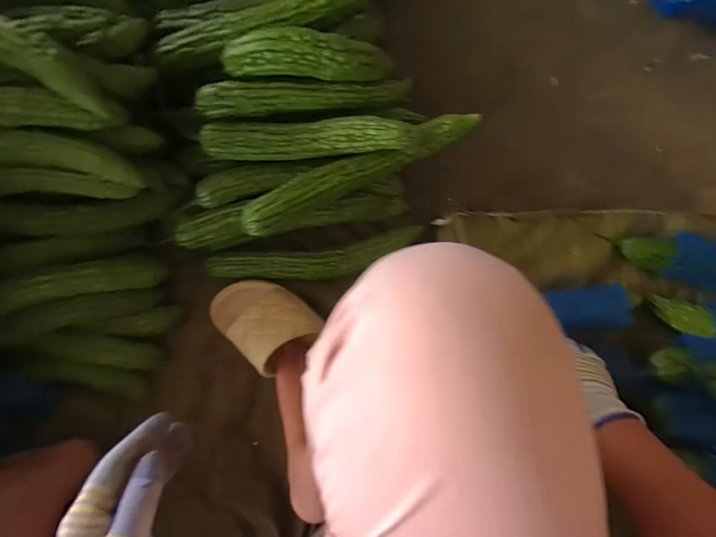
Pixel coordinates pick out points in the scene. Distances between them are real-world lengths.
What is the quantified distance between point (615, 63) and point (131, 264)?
2.388ft

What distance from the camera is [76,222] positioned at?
528 millimetres

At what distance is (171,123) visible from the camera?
0.542 metres

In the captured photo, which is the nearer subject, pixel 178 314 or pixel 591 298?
pixel 591 298

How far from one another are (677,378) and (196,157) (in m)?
0.661

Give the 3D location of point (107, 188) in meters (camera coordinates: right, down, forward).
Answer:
(-0.302, -0.097, 0.492)

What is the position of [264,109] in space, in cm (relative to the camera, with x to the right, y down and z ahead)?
(-11.6, -19.7, 50.2)

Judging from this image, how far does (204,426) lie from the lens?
1.901ft

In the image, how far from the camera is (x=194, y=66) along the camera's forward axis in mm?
508

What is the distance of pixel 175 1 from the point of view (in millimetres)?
557

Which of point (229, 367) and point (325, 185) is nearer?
point (325, 185)

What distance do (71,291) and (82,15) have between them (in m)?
0.353

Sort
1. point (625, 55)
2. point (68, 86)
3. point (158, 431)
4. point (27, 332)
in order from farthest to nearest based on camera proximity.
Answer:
1. point (625, 55)
2. point (27, 332)
3. point (68, 86)
4. point (158, 431)

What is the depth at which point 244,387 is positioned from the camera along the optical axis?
1.948ft

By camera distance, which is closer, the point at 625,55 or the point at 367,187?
the point at 367,187

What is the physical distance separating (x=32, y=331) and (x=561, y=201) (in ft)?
2.365

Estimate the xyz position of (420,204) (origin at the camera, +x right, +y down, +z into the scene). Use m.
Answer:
(0.099, -0.102, 0.643)

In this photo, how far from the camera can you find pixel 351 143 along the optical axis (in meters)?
0.483

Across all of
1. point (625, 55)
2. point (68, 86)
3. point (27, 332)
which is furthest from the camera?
point (625, 55)

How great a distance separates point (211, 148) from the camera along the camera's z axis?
0.510m

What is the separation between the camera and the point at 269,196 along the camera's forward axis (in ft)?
1.569

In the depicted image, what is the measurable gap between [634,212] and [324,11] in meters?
0.477

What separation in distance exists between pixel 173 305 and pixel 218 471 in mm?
245
